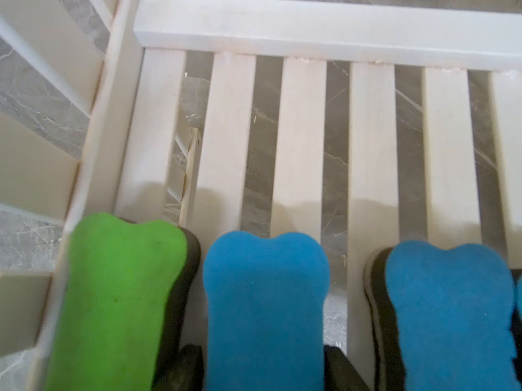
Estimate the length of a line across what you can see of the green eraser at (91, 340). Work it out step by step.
Physical size ≈ 3.2 cm
Edges: (55, 332), (158, 356)
Apparent size = sqrt((158 - 55)^2 + (356 - 332)^2) = 106 px
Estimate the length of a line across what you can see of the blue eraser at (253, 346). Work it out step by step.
Physical size ≈ 3.5 cm
Edges: (207, 346), (323, 346)
Apparent size = 323 - 207 = 116 px
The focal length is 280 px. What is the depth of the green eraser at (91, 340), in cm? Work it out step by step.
Depth = focal length * physical size / apparent size = 280 * 3.2 / 106 = 8.5 cm
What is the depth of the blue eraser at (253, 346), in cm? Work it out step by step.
Depth = focal length * physical size / apparent size = 280 * 3.5 / 116 = 8.4 cm
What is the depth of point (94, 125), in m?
0.11
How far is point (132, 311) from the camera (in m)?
0.09
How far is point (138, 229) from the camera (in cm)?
9.5
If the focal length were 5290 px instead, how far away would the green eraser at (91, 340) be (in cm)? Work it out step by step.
Depth = focal length * physical size / apparent size = 5290 * 3.2 / 106 = 159.7 cm
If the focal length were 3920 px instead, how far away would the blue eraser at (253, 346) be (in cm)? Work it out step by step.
Depth = focal length * physical size / apparent size = 3920 * 3.5 / 116 = 118.3 cm
